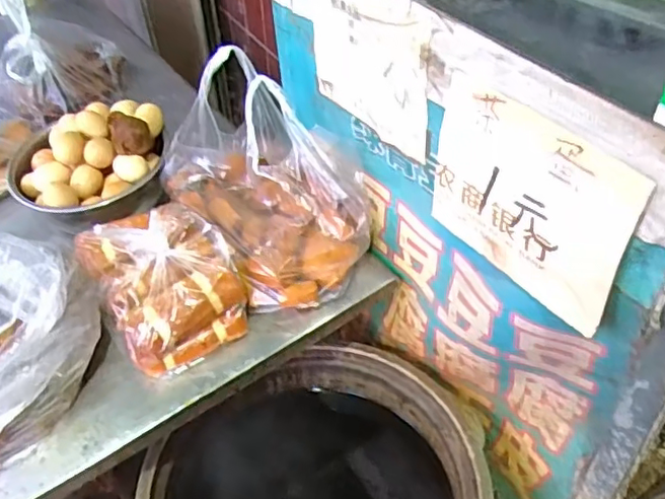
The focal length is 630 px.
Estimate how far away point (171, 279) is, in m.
0.74
